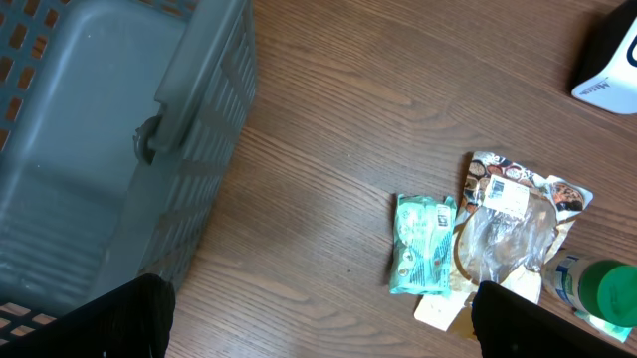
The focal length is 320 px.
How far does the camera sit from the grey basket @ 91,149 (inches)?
Depth: 14.7 inches.
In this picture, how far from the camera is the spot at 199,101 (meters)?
Roughly 0.171 meters.
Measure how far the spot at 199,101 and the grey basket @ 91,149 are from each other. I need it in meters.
About 0.288 meters apart.
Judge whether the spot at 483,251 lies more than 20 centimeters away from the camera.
yes
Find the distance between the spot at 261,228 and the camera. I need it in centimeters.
The camera is 40.5 centimeters from the spot at 261,228.
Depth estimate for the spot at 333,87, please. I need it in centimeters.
About 41.2 centimeters.
